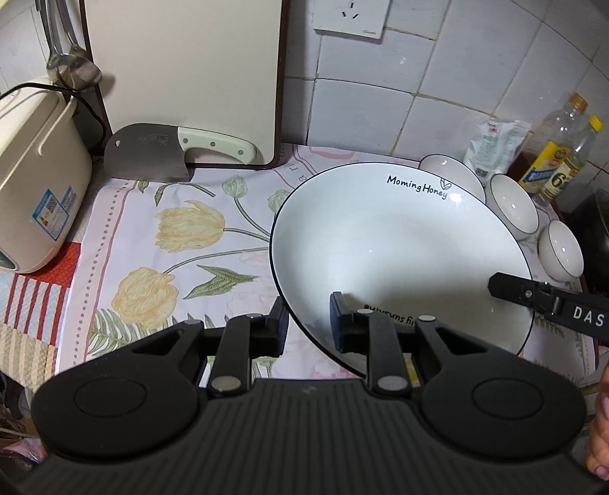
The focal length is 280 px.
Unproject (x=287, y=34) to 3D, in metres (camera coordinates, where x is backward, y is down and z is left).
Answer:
(-0.294, -0.253, 0.025)

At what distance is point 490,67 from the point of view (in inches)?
11.81

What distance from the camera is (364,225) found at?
8.61 inches

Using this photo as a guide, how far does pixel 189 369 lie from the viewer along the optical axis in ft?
0.236

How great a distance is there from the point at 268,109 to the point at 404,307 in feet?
0.958

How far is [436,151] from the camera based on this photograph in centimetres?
45.9

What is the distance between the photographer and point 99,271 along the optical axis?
0.308 meters

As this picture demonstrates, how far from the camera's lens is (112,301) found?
294 millimetres

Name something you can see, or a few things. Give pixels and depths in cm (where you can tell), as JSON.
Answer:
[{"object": "cutting board", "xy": [183, 76], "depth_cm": 29.6}, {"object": "floral cloth", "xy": [171, 236], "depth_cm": 34.8}, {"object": "large white plate", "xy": [400, 248], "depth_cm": 21.1}, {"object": "rice cooker", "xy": [34, 175]}, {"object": "cleaver", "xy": [179, 152], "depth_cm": 36.5}]

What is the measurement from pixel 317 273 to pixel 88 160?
43.6 centimetres

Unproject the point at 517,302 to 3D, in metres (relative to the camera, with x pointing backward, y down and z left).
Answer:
(-0.148, 0.045, -0.141)

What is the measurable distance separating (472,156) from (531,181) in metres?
0.149

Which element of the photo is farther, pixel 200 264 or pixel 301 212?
pixel 200 264

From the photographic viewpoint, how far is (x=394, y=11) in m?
0.256

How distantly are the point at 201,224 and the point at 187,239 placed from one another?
0.029 meters

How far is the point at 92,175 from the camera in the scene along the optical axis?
0.382m

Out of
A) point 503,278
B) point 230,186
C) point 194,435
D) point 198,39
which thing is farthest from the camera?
point 230,186

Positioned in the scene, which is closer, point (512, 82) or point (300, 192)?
point (300, 192)
